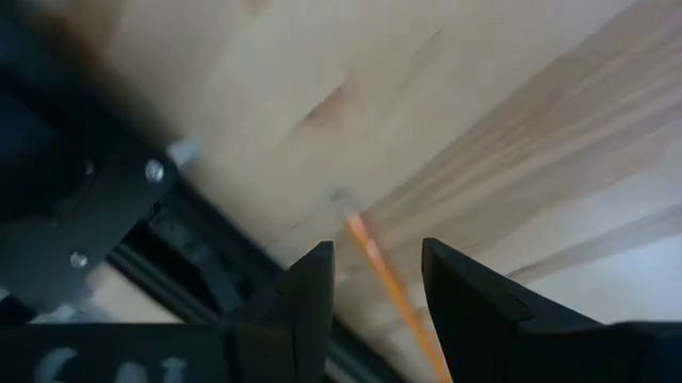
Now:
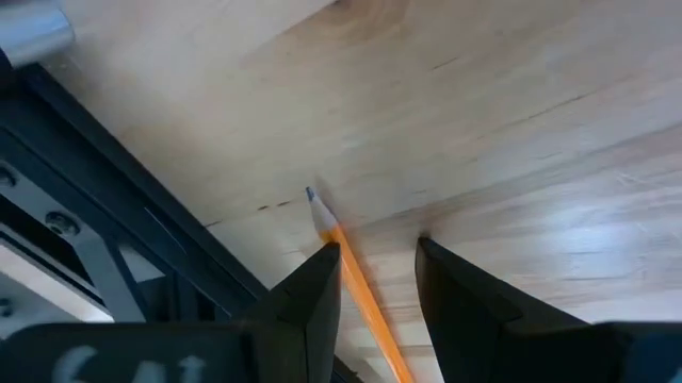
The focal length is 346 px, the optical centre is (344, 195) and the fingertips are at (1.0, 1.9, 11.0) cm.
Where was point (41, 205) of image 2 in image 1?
[182, 240]
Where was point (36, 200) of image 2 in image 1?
[181, 236]
